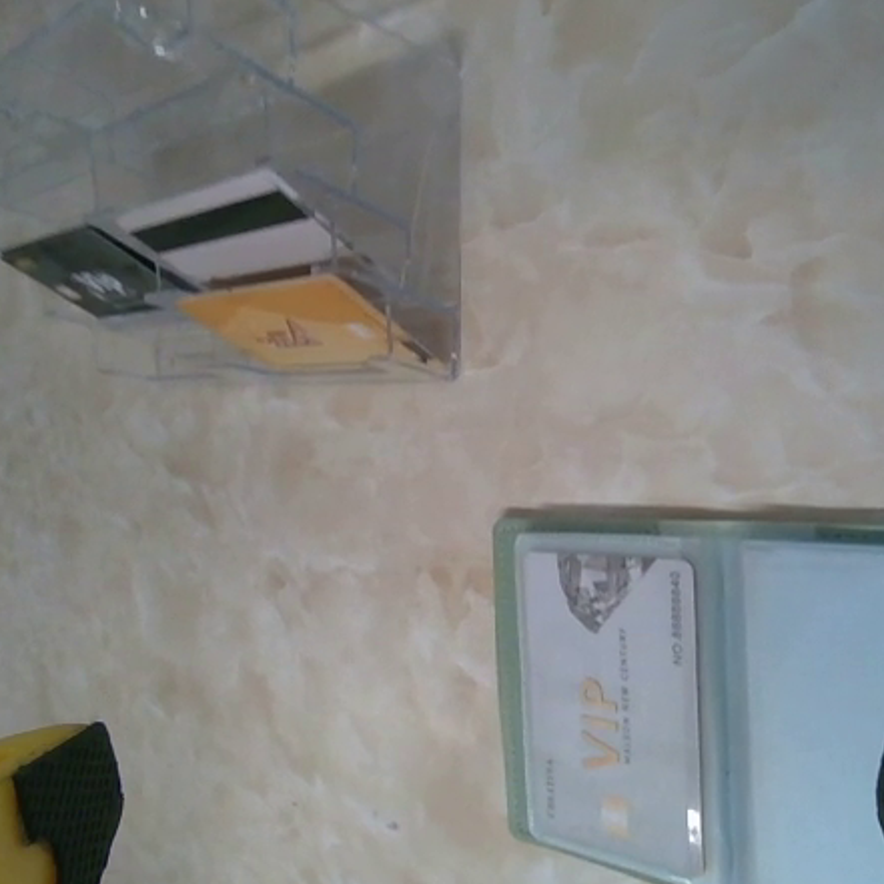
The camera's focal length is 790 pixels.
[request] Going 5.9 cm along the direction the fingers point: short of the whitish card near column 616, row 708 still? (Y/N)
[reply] Y.
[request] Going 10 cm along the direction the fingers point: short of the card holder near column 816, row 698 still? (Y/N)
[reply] N.
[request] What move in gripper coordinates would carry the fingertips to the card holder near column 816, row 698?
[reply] 7.7 cm right, 6.0 cm down, 7.6 cm forward.
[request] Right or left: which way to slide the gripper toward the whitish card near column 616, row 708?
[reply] Right.
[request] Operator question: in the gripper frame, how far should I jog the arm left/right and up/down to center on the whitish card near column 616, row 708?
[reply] 3.4 cm right, 8.6 cm down.
